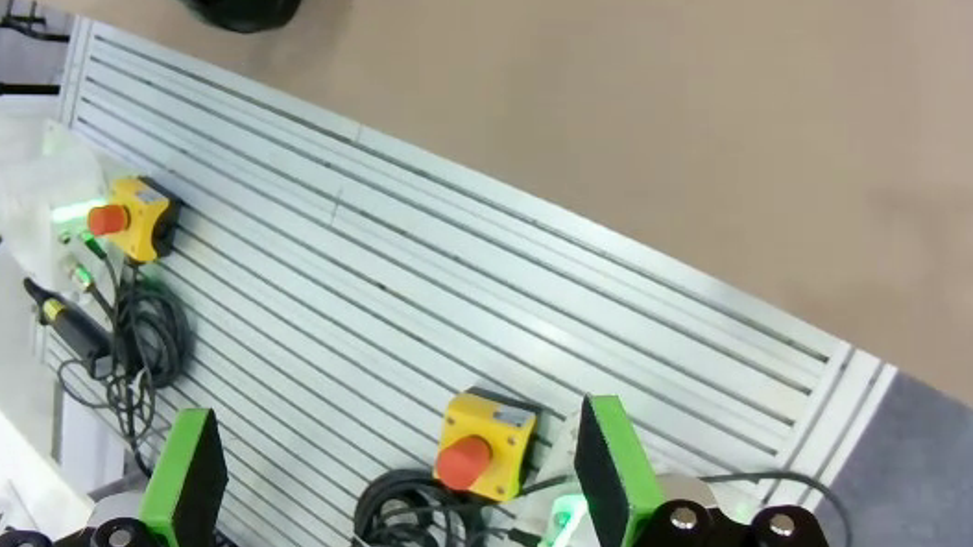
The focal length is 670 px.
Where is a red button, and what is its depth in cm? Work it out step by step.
Pixel: (466, 461)
Edge pixels: (443, 482), (485, 440)
Size in the image = √((485 - 443)² + (482 - 440)²) = 59 px
Physical size ≈ 4.9 cm
Depth = focal length · physical size / size in the image = 670 · 4.9 / 59 = 55.6 cm
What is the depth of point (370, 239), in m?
0.657
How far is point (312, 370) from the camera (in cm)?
71.7
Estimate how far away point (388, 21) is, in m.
0.460
